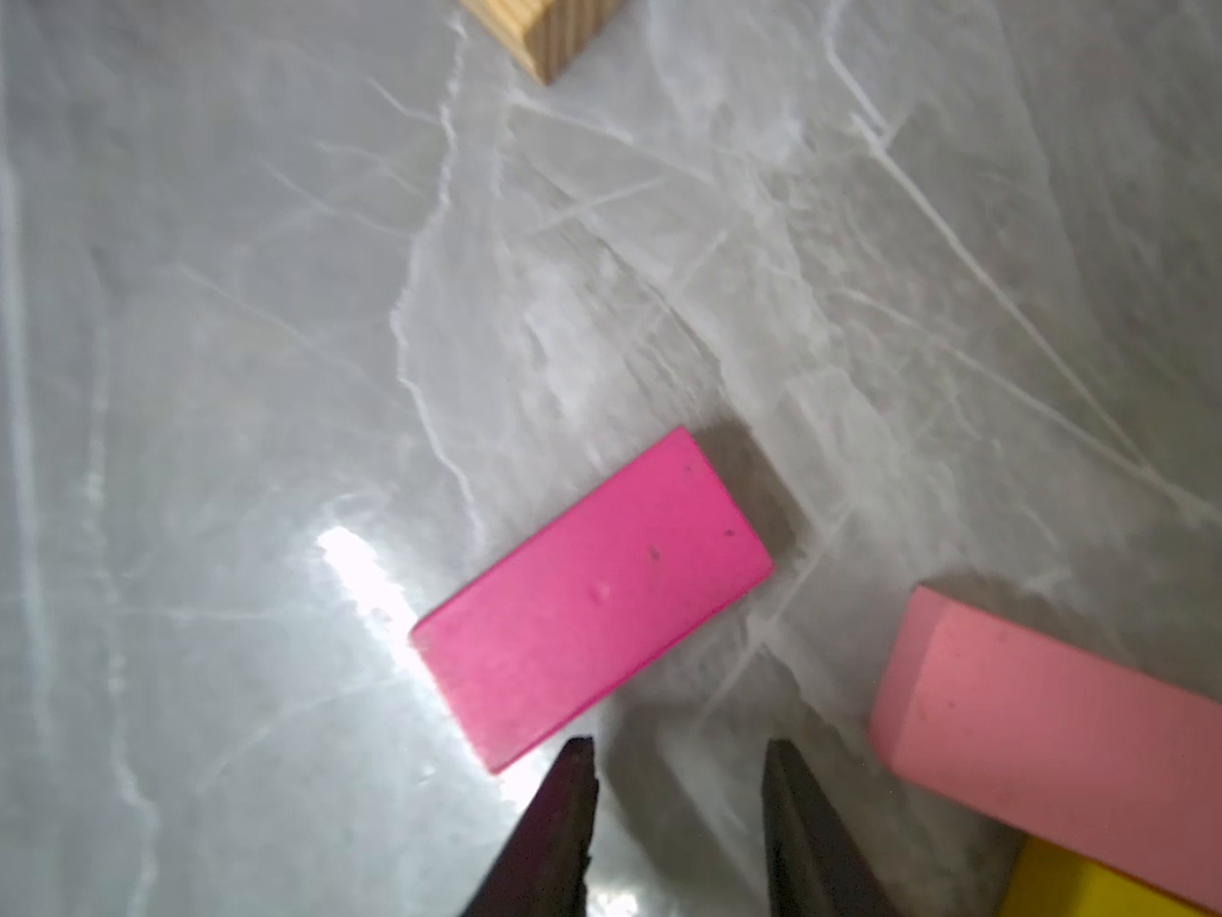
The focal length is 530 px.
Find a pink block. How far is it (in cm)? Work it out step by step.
Position in the image: (1110, 762)
Endpoints: (1056, 842), (1126, 668)
Size in pixels = sqrt((1126 - 1056)^2 + (842 - 668)^2) = 188 px
Actual size ≈ 2.8 cm
Distance from the camera = focal length * actual size / size in pixels = 530 * 2.8 / 188 = 7.9 cm
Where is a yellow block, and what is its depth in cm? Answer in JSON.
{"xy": [1068, 899], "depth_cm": 8.6}
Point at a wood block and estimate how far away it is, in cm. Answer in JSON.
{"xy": [536, 37], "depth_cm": 10.1}
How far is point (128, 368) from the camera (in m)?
0.115
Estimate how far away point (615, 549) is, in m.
0.092
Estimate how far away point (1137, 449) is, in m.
0.100
